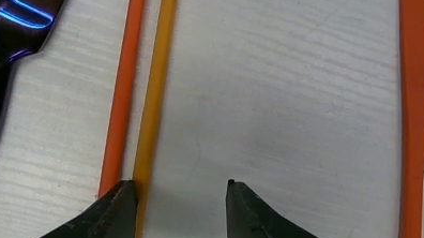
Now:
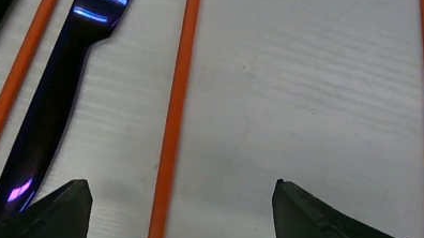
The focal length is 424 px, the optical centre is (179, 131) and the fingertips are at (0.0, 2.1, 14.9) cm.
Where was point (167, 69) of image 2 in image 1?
[106, 89]
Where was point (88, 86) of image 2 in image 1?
[17, 106]
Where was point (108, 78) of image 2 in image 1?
[40, 98]
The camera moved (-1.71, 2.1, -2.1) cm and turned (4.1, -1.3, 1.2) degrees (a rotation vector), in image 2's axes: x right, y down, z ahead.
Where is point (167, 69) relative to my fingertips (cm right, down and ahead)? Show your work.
In image 1: (106, 89)
Lens distortion: small
Without the rotation = (106, 89) rotated by (-4.1, 1.3, -1.2) degrees = (116, 121)
Parallax in y = 121 - 69 = 52 px
Pixels from centre = 121 - 131 = -10 px
Depth = (focal length * move down - pixels from centre * move ahead) / parallax = (424 * 2.1 - (-10) * (-2.1)) / 52 = (890.4 - 21) / 52 = 869.4 / 52 = 16.7 cm
Right of the camera = (x - centre x) * depth / focal length = (167 - 179) * 16.7 / 424 = -0.5 cm
Down from the camera = (y - centre y) * depth / focal length = (69 - 131) * 16.7 / 424 = -2.4 cm
Offset = (right, down, depth) - fingertips = (-0.5, -2.4, 16.7) - (0.0, 2.1, 14.9) = (-0.5, -4.5, 1.8) cm
Between the fingers? no
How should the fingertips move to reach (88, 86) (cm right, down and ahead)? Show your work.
In image 1: (17, 106)
Lens distortion: small
Without the rotation = (17, 106) rotated by (-4.1, 1.3, -1.2) degrees = (28, 140)
Parallax in x = 28 - 88 = -60 px
Pixels from centre = 28 - 179 = -151 px
Depth = (focal length * move right - pixels from centre * move ahead) / parallax = (424 * (-1.71) - (-151) * (-2.1)) / (-60) = (-725.04 - 317.1) / (-60) = -1042.14 / (-60) = 17.4 cm
Right of the camera = (x - centre x) * depth / focal length = (88 - 179) * 17.4 / 424 = -3.7 cm
Down from the camera = (y - centre y) * depth / focal length = (86 - 131) * 17.4 / 424 = -1.8 cm
Offset = (right, down, depth) - fingertips = (-3.7, -1.8, 17.4) - (0.0, 2.1, 14.9) = (-3.7, -3.9, 2.5) cm
Between the fingers? no
